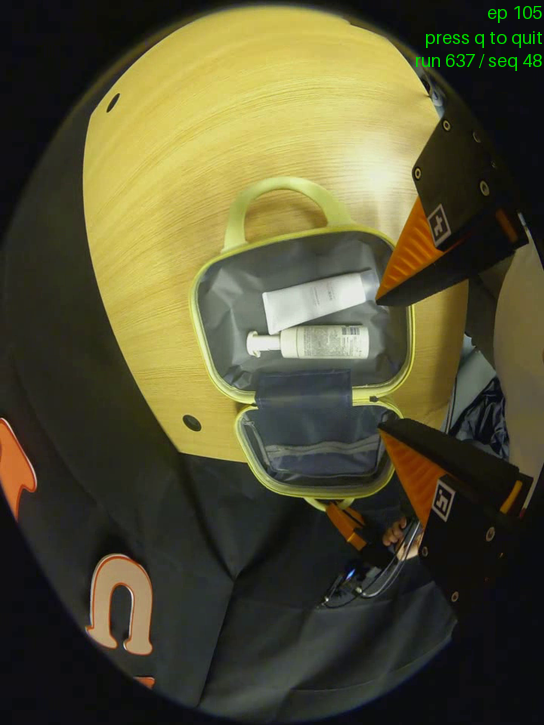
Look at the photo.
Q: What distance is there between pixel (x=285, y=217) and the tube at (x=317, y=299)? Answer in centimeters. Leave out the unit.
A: 11.8
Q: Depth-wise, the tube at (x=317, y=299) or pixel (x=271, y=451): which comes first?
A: tube at (x=317, y=299)
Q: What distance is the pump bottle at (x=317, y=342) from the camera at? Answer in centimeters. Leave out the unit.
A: 31.0
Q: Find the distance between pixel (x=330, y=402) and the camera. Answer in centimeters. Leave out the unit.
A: 31.6
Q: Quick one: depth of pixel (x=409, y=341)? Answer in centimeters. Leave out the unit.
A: 25.1
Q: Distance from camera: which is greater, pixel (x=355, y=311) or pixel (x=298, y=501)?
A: pixel (x=298, y=501)
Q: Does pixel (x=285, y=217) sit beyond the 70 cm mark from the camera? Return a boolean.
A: false
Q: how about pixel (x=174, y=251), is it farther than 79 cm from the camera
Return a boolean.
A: false
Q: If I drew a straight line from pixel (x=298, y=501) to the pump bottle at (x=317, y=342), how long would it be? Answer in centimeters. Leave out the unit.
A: 76.2
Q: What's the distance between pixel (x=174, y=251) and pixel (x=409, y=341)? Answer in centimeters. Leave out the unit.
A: 40.2
